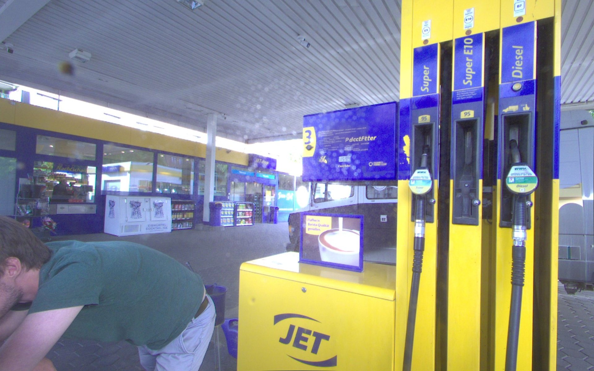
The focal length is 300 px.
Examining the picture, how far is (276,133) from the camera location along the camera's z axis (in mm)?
15830

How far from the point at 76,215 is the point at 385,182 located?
10548 millimetres

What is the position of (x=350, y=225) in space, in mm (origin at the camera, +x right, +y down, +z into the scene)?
(988, 615, 5710)

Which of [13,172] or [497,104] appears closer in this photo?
[497,104]

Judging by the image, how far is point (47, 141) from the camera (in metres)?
9.74

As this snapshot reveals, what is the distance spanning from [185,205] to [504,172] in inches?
466

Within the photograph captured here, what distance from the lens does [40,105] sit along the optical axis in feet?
27.3

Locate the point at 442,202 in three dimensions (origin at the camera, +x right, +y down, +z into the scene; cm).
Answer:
(59, 5, 124)

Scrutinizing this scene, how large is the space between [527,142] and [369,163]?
0.62m

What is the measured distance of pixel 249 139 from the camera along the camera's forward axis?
1753 centimetres

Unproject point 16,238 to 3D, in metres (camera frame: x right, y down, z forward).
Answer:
(-6.64, 1.07, 7.18)

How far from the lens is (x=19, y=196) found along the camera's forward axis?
737 cm

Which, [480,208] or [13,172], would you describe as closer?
[480,208]

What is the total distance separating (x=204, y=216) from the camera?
1254 cm

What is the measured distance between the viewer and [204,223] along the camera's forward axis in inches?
491

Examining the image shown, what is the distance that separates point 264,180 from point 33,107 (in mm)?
10045

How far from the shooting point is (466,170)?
1.23 metres

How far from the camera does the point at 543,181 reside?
1096 mm

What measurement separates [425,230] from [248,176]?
1166cm

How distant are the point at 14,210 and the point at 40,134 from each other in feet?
6.83

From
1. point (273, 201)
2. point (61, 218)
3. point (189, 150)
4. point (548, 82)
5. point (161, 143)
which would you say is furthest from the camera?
point (273, 201)

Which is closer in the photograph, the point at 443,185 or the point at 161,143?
the point at 443,185

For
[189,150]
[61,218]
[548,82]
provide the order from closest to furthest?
1. [548,82]
2. [61,218]
3. [189,150]
